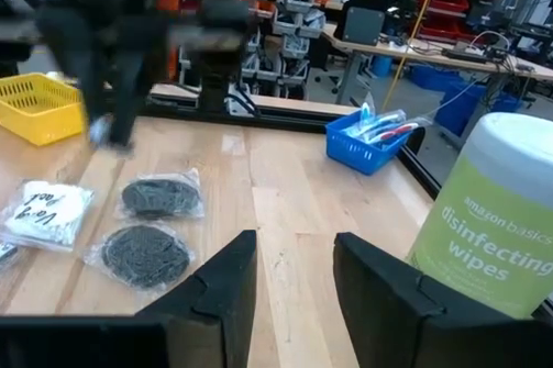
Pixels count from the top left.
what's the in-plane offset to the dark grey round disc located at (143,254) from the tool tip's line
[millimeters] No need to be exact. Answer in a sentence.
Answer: 133 millimeters to the left and 147 millimeters down should do it.
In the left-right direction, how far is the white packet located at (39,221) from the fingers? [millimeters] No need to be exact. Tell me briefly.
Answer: Maybe 241 millimeters to the left.
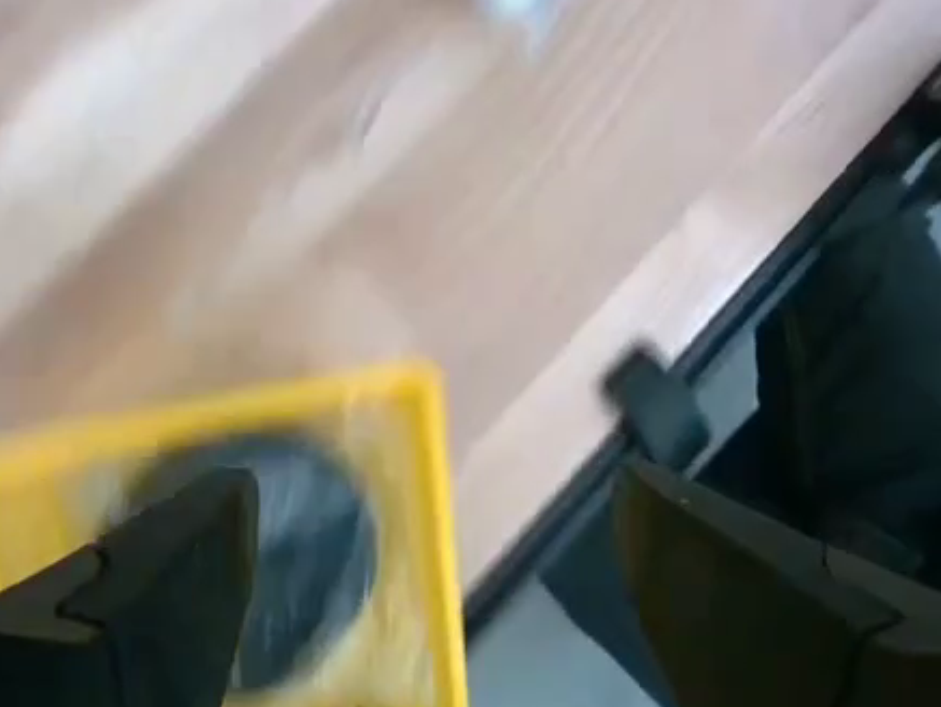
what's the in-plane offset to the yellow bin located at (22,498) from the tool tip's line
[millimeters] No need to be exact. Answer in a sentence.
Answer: 92 millimeters to the left and 31 millimeters down should do it.
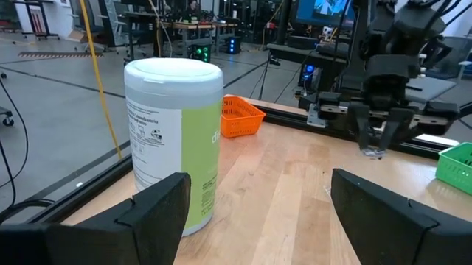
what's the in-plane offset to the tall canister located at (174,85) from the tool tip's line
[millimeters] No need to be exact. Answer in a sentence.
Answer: 70 millimeters to the left and 22 millimeters up should do it.
